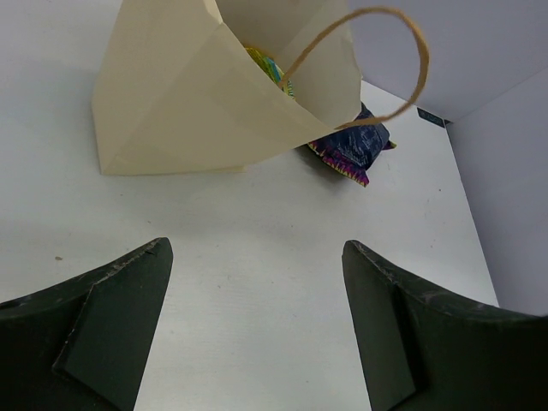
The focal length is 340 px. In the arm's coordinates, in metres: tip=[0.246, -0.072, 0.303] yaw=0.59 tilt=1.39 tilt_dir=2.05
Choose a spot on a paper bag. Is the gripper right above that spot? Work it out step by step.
Paper bag: pixel (198, 104)
Spot straight below the gripper: (130, 326)
Gap right in the picture ≈ -0.011 m, after correcting for the viewing angle (in raw pixels, the point is right of the landing spot)
Gap up in the picture ≈ 0.153 m
Picture right, in the arm's axes = (cos(yaw), sin(yaw)) = (cos(0.59), sin(0.59)) = (0.831, 0.556)
Picture up, in the arm's axes = (-sin(yaw), cos(yaw)) = (-0.556, 0.831)
Move = gap right × picture right + gap up × picture up = -0.011 × (0.831, 0.556) + 0.153 × (-0.556, 0.831) = (-0.094, 0.121) m
New position = tip + move = (0.246, -0.072) + (-0.094, 0.121) = (0.152, 0.049) m
Length of the move = √((-0.094)² + 0.121²) = 0.153 m
Lined up (within 0.02 m)? 0.153 ≥ 0.02, so no
